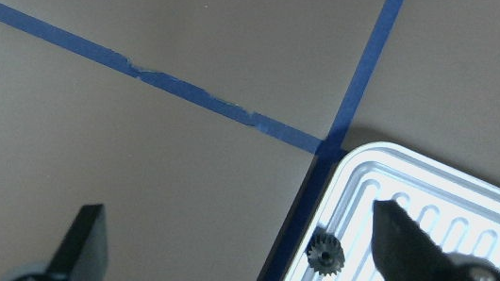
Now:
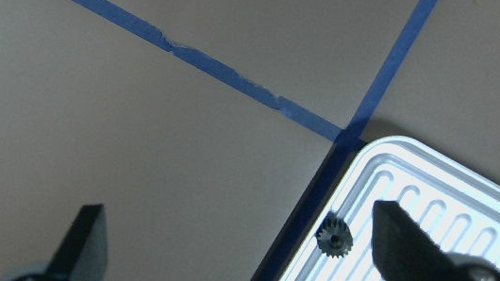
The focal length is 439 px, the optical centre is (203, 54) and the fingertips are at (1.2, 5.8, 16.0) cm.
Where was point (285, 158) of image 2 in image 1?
[266, 175]
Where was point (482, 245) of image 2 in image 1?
[484, 248]
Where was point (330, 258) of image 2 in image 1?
[323, 276]
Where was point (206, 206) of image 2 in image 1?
[191, 230]
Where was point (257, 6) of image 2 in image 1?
[220, 23]
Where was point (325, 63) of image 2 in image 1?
[297, 74]
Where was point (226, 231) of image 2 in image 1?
[215, 255]
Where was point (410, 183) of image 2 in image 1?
[400, 190]
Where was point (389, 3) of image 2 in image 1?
[354, 7]
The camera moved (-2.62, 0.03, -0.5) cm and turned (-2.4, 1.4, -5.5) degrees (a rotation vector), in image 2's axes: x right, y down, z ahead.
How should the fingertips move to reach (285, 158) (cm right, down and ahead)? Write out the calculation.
In image 1: (266, 175)
Lens distortion: small
Without the rotation = (266, 175) rotated by (2.4, -1.4, 5.5) degrees = (244, 160)
Disparity in x = 244 - 285 = -41 px
Pixels from centre = 244 - 203 = 41 px
Depth = (focal length * move right - pixels from centre * move ahead) / disparity = (439 * (-2.62) - 41 * (-0.5)) / (-41) = (-1150.18 - (-20.5)) / (-41) = -1129.68 / (-41) = 27.6 cm
Right of the camera = (x - centre x) * depth / focal length = (285 - 203) * 27.6 / 439 = 5.2 cm
Down from the camera = (y - centre y) * depth / focal length = (158 - 54) * 27.6 / 439 = 6.5 cm
Offset = (right, down, depth) - fingertips = (5.2, 6.5, 27.6) - (1.2, 5.8, 16.0) = (4.0, 0.7, 11.6) cm
If I closed now, would that point be between the fingertips? no
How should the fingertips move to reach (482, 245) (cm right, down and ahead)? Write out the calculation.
In image 1: (484, 248)
Lens distortion: small
Without the rotation = (484, 248) rotated by (2.4, -1.4, 5.5) degrees = (446, 248)
Disparity in x = 446 - 482 = -36 px
Pixels from centre = 446 - 203 = 243 px
Depth = (focal length * move right - pixels from centre * move ahead) / disparity = (439 * (-2.62) - 243 * (-0.5)) / (-36) = (-1150.18 - (-121.5)) / (-36) = -1028.68 / (-36) = 28.6 cm
Right of the camera ~ 18.3 cm
Down from the camera ~ 12.6 cm
Offset = (right, down, depth) - fingertips = (18.3, 12.6, 28.6) - (1.2, 5.8, 16.0) = (17.1, 6.8, 12.6) cm
If I closed now, would that point be between the fingertips? no
